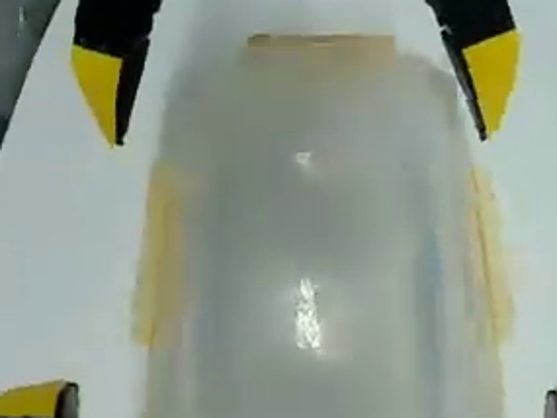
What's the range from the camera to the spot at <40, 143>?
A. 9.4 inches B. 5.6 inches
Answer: A.
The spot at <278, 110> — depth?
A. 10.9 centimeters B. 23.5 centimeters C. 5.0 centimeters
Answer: B.
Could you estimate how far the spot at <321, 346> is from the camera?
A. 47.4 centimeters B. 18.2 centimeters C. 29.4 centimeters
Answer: B.
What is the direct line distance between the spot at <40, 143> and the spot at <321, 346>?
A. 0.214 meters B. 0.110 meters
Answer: A.
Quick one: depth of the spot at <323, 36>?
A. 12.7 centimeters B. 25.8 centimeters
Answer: B.
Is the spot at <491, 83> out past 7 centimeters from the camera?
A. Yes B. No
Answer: A.
